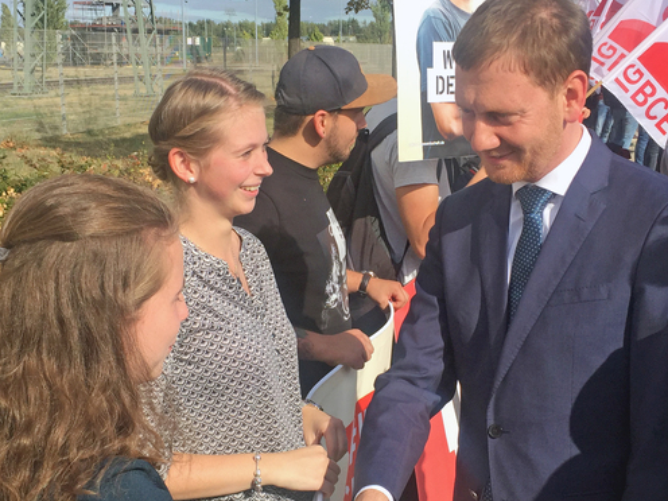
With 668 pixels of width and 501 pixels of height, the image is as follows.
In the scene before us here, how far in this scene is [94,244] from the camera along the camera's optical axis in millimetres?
1457

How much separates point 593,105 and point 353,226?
17.7 feet

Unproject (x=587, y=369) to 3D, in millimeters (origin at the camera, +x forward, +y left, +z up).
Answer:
(1800, -525, -247)

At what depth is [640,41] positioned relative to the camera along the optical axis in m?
6.59

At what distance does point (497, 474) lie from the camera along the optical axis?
1921 mm

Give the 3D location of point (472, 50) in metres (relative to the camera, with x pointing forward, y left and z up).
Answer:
(1.93, -0.30, 0.44)

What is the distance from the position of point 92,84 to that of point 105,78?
1179 millimetres

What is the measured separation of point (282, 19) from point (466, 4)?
1083 inches

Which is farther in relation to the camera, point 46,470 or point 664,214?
point 664,214

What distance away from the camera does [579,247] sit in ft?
6.00

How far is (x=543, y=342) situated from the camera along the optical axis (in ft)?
6.02

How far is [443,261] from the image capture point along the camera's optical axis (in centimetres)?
212

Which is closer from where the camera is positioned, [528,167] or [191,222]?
[528,167]

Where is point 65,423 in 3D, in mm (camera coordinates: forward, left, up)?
(1375, 423, -273)

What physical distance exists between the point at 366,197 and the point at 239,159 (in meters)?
1.82

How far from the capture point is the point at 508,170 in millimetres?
1941

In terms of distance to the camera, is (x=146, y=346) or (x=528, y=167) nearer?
(x=146, y=346)

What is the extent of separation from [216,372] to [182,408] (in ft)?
0.37

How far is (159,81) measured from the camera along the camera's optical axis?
87.3 ft

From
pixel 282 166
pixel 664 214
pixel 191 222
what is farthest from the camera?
pixel 282 166

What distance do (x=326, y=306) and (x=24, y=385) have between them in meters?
1.81

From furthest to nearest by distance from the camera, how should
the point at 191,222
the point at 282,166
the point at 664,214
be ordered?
the point at 282,166
the point at 191,222
the point at 664,214

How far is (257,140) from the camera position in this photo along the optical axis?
8.21 ft
